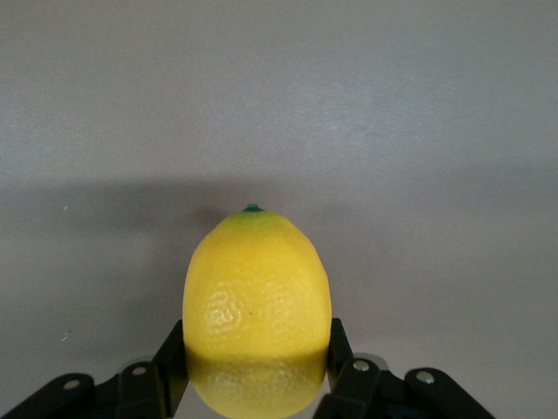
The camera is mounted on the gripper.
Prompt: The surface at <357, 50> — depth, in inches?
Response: 7in

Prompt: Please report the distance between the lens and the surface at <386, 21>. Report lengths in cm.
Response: 19cm

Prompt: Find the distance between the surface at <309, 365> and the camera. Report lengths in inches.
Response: 5in

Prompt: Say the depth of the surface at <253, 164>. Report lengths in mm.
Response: 196mm

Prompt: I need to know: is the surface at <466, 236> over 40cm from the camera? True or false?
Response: false

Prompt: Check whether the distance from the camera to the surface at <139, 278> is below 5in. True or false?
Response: false

